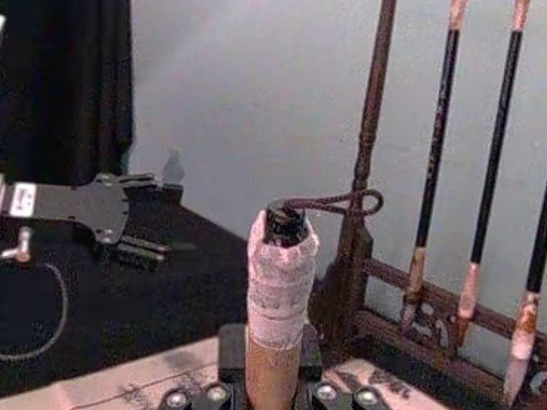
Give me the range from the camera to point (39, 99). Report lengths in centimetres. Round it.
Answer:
98
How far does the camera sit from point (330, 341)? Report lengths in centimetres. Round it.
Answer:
51
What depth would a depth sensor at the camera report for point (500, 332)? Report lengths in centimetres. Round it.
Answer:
40
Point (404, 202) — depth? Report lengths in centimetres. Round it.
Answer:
61
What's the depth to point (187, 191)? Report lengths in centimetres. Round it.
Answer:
93
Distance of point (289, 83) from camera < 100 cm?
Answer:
yes
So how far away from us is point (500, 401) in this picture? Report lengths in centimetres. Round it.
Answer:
40
